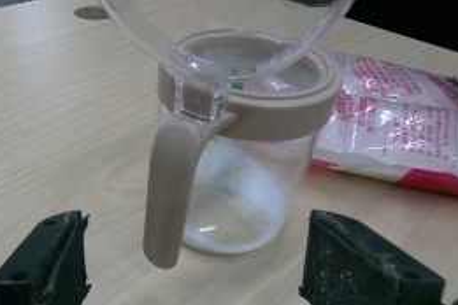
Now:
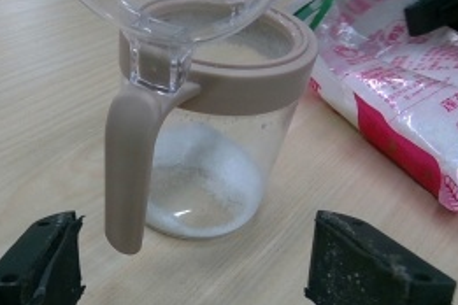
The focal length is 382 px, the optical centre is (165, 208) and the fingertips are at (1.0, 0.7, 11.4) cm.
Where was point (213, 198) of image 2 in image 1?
[239, 216]
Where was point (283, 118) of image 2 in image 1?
[309, 143]
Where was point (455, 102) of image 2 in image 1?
out of view
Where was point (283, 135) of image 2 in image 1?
[308, 159]
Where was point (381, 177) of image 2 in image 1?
[401, 199]
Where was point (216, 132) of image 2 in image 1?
[244, 155]
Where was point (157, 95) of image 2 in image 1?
[198, 124]
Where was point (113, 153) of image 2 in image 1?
[156, 175]
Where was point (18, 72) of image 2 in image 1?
[51, 96]
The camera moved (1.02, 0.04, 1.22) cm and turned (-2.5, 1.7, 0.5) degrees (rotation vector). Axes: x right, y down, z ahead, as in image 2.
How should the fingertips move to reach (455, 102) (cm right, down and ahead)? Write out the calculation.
Match in image 1: out of view, so can't triangulate
Depth ≈ 22.7 cm
Right of the camera ≈ 17.5 cm
Down from the camera ≈ -6.4 cm
Offset = (right, down, depth) - fingertips = (17.5, -6.4, 22.7) - (1.0, 0.7, 11.4) = (16.5, -7.1, 11.3) cm
Between the fingers? no
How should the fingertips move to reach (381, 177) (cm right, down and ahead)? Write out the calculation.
Match in image 1: (401, 199)
Lens distortion: small
With the camera's turn undone = (401, 199) rotated by (2.5, -1.7, -0.5) degrees = (386, 181)
Shift in x = 386 - 381 = 5 px, too small to triangulate
Depth ≈ 24.2 cm
Right of the camera = (x - centre x) · depth / focal length = (381 - 165) · 24.2 / 382 = 13.7 cm
Down from the camera = (y - centre y) · depth / focal length = (177 - 208) · 24.2 / 382 = -2.0 cm
Offset = (right, down, depth) - fingertips = (13.7, -2.0, 24.2) - (1.0, 0.7, 11.4) = (12.7, -2.7, 12.8) cm
Between the fingers? no
